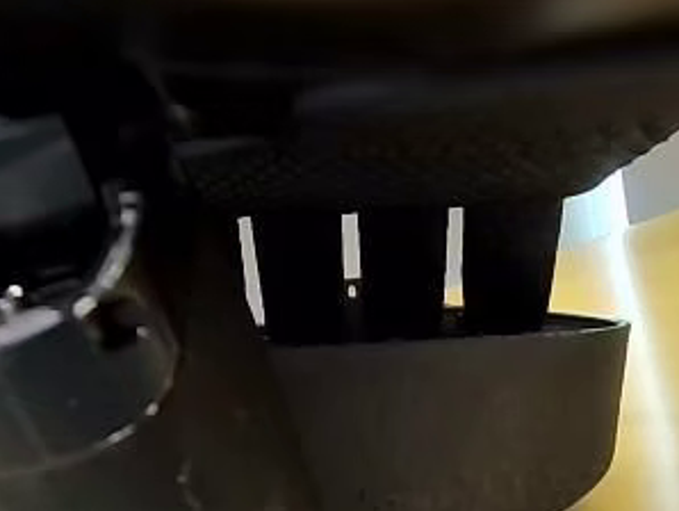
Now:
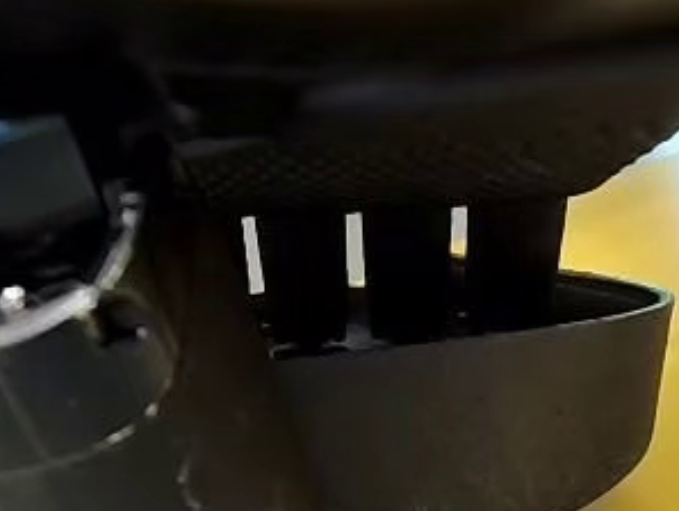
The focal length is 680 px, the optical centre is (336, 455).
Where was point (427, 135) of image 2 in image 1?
on the gripper
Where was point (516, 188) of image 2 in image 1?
on the gripper
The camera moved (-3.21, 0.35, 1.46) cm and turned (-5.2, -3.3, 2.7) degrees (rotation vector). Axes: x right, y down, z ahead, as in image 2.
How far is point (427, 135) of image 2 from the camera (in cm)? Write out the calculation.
Match in image 1: it moves with the camera, so can't triangulate
Estimated depth ≈ 6.0 cm
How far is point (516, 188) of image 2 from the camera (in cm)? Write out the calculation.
Match in image 1: it moves with the camera, so can't triangulate
Estimated depth ≈ 7.2 cm
